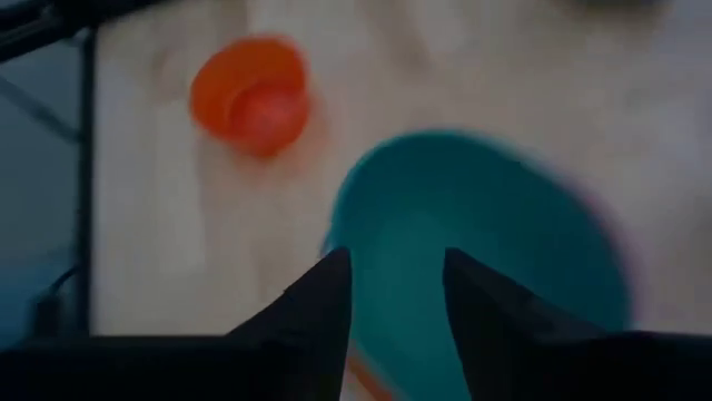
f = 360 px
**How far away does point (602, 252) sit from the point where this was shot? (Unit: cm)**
Depth: 18.3 cm.

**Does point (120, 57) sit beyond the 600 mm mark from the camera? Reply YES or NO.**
NO

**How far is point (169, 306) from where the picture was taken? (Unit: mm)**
Roughly 324 mm.

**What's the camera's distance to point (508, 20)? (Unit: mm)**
That's 372 mm.

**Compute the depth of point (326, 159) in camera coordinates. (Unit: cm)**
It's about 35.0 cm away.

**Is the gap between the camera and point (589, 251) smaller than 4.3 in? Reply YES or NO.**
NO

